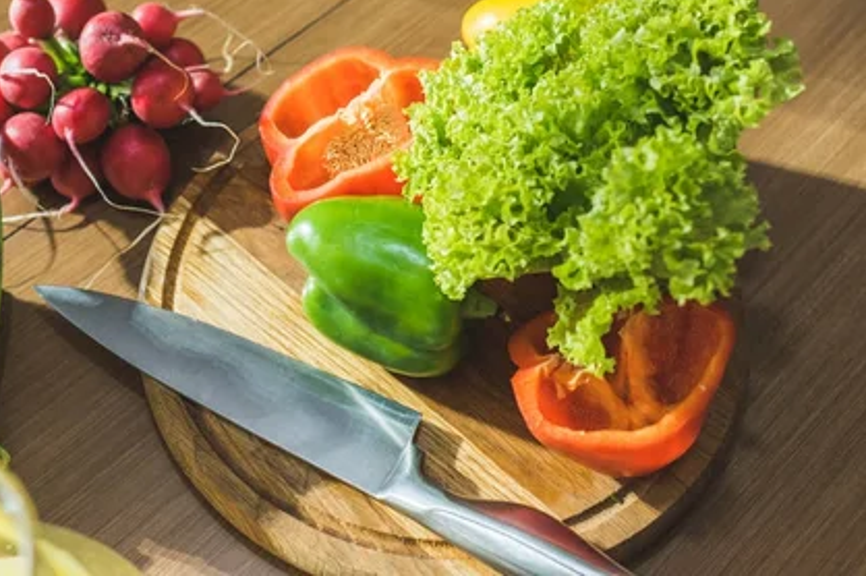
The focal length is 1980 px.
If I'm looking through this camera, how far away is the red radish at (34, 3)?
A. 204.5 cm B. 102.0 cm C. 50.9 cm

B

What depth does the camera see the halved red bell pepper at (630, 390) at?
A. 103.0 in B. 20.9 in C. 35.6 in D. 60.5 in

C

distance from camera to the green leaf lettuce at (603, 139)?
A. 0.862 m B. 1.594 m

A

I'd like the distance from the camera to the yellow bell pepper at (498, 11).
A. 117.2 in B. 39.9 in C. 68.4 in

B

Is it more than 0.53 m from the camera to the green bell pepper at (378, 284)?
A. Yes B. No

A

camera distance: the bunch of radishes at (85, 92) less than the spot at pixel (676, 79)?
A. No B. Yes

A

